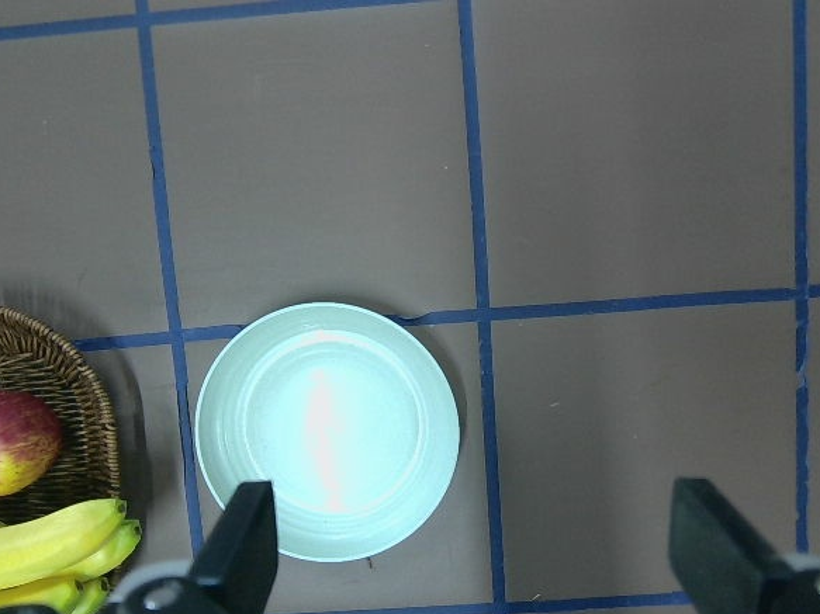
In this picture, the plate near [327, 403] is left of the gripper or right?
Left, judging by the image.
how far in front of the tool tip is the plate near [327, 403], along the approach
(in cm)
33.5 centimetres more.
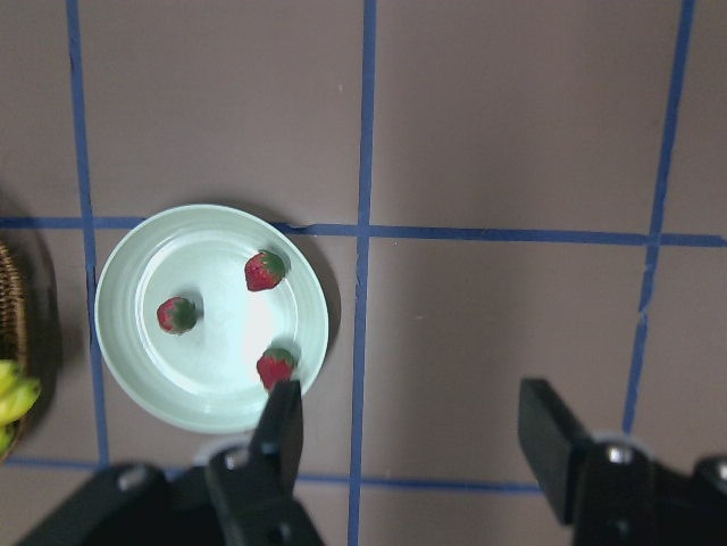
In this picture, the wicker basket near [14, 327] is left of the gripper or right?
Left, judging by the image.
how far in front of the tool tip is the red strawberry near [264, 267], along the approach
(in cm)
26.7 centimetres more.
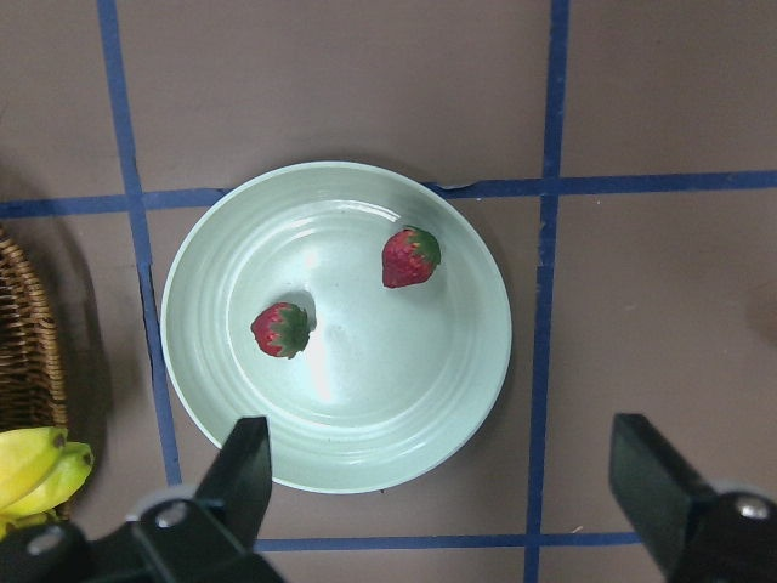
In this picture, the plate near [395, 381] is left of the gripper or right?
Left, judging by the image.
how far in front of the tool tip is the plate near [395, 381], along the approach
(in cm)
18.0 centimetres more.
